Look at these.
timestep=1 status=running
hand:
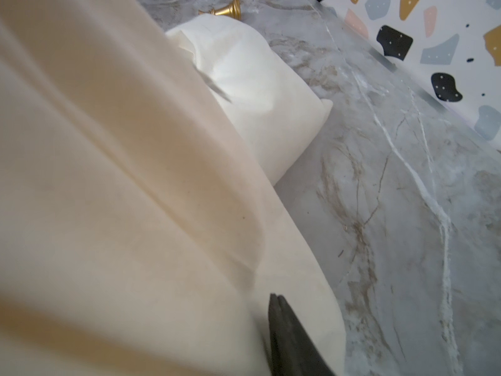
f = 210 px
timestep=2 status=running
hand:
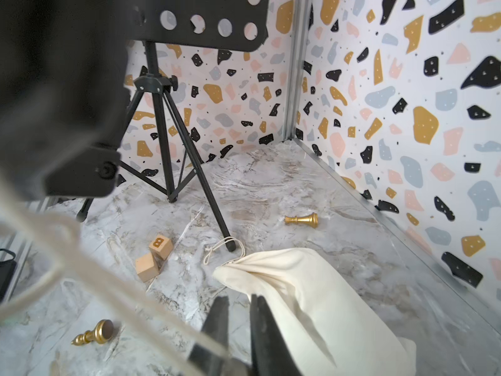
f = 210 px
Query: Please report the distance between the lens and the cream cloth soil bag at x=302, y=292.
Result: 10.7 inches.
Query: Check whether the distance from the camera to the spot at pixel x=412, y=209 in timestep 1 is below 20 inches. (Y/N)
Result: Y.
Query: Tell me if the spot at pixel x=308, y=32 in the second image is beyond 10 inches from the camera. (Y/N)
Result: Y.
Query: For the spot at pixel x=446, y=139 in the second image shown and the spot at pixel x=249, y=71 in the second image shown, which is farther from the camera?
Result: The spot at pixel x=249, y=71 in the second image shown.
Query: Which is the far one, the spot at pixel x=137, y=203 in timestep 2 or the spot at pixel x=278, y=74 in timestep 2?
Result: The spot at pixel x=278, y=74 in timestep 2.
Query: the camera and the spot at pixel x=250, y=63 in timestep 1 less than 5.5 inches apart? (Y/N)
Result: N.
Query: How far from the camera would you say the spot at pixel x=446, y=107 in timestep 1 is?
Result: 12.4 inches.
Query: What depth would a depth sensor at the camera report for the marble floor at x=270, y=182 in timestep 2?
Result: 21.7 inches.
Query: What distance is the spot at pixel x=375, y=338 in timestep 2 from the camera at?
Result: 9.5 inches.
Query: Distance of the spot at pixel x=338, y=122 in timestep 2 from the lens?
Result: 21.5 inches.
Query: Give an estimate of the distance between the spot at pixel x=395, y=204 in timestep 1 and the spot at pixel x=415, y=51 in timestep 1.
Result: 9.2 inches.
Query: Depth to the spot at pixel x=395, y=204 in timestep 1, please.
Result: 9.7 inches.
